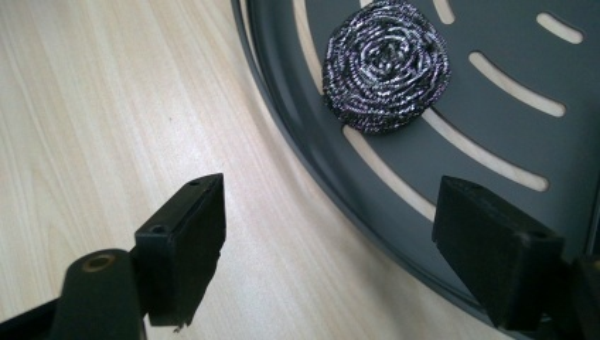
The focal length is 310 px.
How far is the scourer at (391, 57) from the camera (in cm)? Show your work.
Real span ≈ 5.7 cm
Opposite edges: (334, 111), (429, 24)
Apparent span = sqrt((429 - 334)^2 + (111 - 24)^2) = 129 px
Distance = focal length * real span / apparent span = 310 * 5.7 / 129 = 13.7 cm
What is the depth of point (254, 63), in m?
0.184
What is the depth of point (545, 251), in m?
0.063
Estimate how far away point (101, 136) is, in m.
0.201
